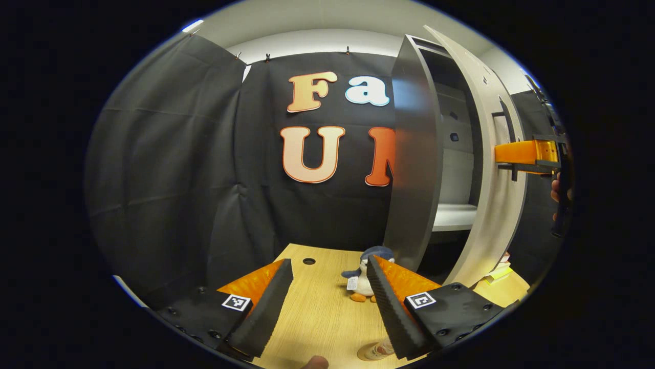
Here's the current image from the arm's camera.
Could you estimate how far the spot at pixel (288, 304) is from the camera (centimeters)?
approx. 37.0 centimeters
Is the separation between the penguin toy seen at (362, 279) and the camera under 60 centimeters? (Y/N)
Y
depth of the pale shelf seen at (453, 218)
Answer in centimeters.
approx. 32.6 centimeters
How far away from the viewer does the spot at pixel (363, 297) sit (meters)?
approx. 0.398 meters
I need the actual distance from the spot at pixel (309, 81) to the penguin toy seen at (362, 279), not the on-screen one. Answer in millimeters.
approx. 1043 millimeters
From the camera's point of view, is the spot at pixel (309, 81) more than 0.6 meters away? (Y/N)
Y
